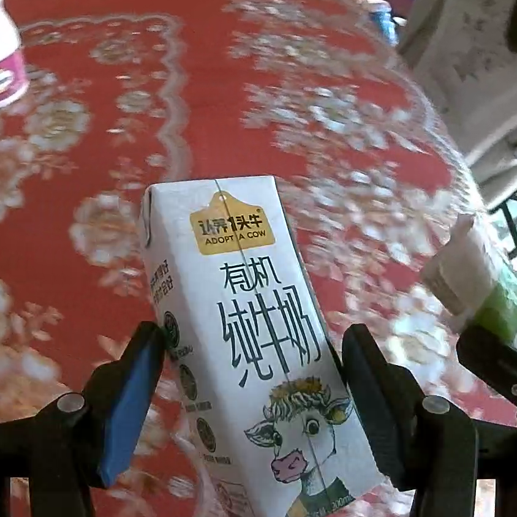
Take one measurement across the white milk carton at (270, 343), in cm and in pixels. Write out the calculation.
True span ≈ 4.7 cm
Edge pixels: (179, 377), (325, 324)
Span in pixels = √((325 - 179)² + (377 - 324)²) = 155 px
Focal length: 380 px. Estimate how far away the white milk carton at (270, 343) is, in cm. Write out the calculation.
Depth = focal length · true span / span in pixels = 380 · 4.7 / 155 = 11.5 cm
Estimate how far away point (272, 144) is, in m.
0.277
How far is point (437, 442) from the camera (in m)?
0.063
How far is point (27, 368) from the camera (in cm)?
16.5
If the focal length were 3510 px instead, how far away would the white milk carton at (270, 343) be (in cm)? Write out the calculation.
Depth = focal length · true span / span in pixels = 3510 · 4.7 / 155 = 106.4 cm
